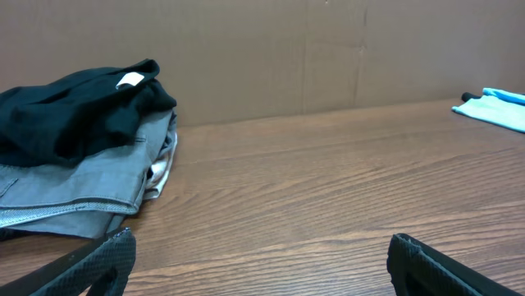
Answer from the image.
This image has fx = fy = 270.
If the gripper pulled the white label at (132,78) sideways toward itself, which way would the white label at (132,78) slide, left or right, from the camera's view? Answer: right
In a left-right flipped copy of this image, is the gripper to the left or right of the white label at (132,78)? Answer: left
